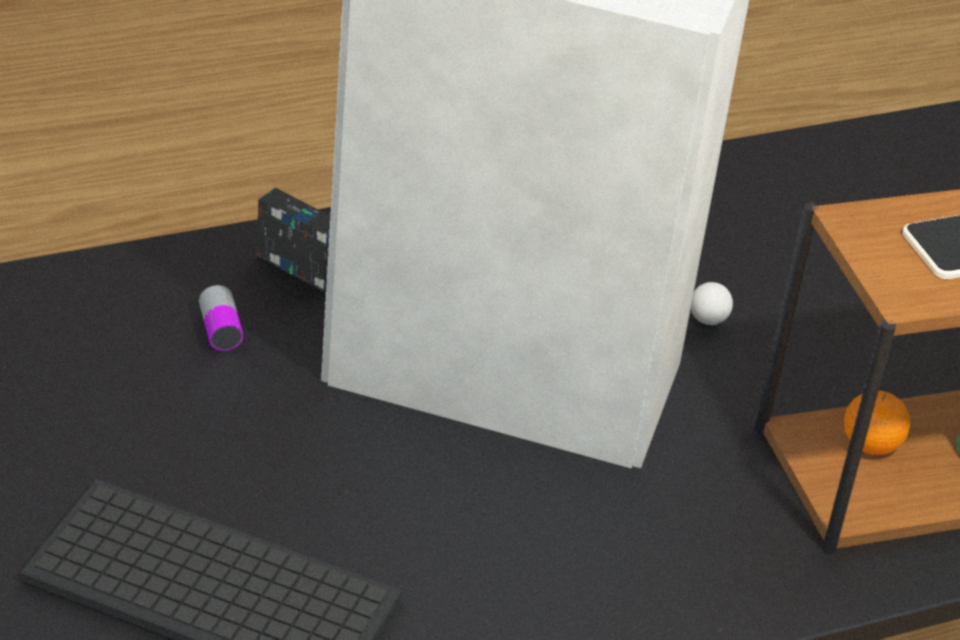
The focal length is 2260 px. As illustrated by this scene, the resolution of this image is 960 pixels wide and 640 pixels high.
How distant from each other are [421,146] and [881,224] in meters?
0.412

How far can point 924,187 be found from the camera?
250.9 centimetres

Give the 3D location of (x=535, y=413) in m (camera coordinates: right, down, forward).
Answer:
(0.052, 0.088, 2.112)

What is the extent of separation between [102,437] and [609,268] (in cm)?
49.9

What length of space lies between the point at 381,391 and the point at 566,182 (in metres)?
0.329

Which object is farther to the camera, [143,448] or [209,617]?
[143,448]

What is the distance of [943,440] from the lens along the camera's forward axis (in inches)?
85.25

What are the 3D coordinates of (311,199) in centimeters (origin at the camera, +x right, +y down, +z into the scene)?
(-29.3, -21.0, 392.8)

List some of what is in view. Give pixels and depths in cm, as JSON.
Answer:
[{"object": "battery", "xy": [220, 318], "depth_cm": 218.1}]

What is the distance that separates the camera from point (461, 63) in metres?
1.899

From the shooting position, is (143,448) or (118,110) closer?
(143,448)

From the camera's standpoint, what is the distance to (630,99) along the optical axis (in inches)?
73.62

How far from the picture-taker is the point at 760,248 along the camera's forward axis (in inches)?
94.34

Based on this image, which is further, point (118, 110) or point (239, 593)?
point (118, 110)

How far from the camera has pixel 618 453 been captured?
2111mm

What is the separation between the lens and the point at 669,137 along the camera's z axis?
1.881 m

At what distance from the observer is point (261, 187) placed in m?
3.942

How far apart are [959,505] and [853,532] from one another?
11.4cm
